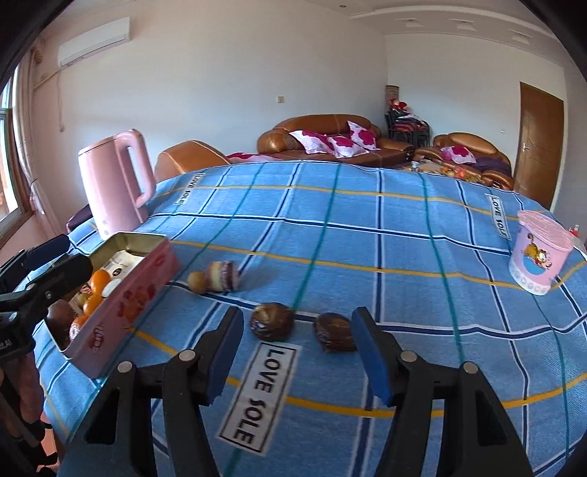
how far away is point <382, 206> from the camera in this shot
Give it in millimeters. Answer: I'd estimate 331 millimeters.
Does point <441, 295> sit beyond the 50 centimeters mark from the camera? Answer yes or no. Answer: no
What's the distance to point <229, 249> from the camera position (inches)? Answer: Point <229, 249> sits about 11.7 inches away.
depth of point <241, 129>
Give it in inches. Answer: It's 88.7 inches away.
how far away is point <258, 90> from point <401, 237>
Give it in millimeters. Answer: Roughly 2693 millimeters in a straight line.
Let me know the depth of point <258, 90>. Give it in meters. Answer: I'd estimate 2.120 meters.
